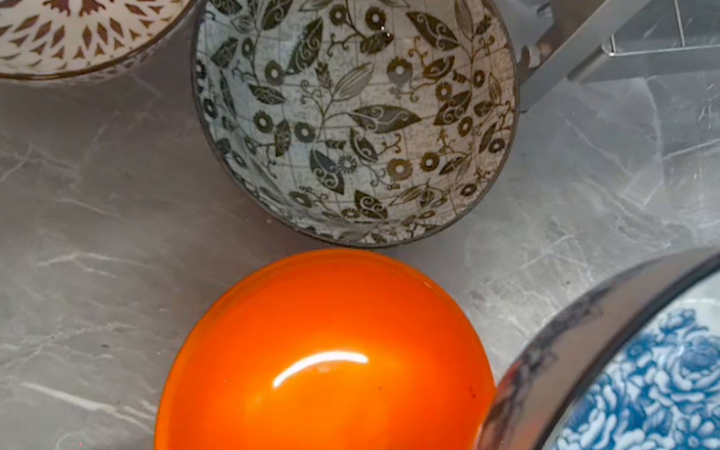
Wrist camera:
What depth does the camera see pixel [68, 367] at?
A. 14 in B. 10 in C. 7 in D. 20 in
B
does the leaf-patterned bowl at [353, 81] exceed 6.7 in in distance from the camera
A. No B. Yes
B
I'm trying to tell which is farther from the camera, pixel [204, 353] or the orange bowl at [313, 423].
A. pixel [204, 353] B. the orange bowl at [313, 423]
B
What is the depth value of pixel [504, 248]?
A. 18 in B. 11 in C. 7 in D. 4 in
B
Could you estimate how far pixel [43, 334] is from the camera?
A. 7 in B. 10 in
B
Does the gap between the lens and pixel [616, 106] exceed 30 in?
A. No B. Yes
A
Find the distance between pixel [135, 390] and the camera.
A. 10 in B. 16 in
A
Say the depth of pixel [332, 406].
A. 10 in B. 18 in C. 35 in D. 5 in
A
